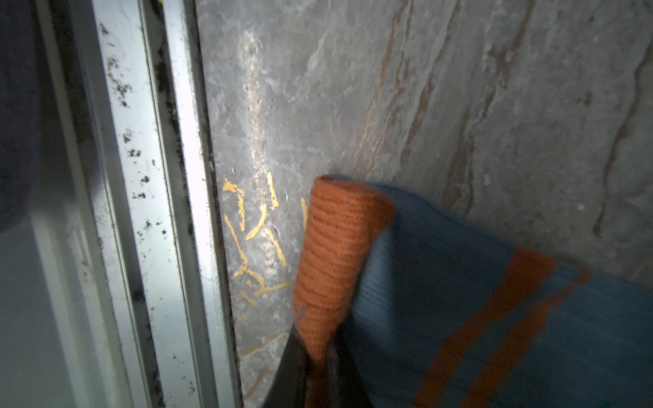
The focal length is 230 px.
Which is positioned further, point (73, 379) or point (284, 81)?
point (73, 379)

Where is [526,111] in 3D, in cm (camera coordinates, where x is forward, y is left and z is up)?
(8.4, -7.8, 3.0)

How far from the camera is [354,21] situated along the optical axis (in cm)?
8.5

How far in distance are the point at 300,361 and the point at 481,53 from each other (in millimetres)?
116

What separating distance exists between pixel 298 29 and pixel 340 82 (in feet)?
0.08

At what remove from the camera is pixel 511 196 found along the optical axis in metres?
0.09

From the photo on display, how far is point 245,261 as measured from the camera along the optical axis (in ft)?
0.34

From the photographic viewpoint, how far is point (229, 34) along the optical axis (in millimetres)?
90

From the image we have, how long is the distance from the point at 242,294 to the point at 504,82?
0.435 feet

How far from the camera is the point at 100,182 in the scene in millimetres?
103

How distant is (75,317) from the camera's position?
4.38 inches

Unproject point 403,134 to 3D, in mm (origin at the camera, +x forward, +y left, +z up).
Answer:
(89, -34, 23)

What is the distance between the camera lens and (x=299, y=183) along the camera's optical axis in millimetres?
96

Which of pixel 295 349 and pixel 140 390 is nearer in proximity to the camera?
pixel 295 349

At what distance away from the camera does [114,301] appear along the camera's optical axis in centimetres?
11.1

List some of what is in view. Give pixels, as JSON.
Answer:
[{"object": "light blue ribbed sock", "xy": [441, 282]}]

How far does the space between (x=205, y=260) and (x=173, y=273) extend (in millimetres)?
17
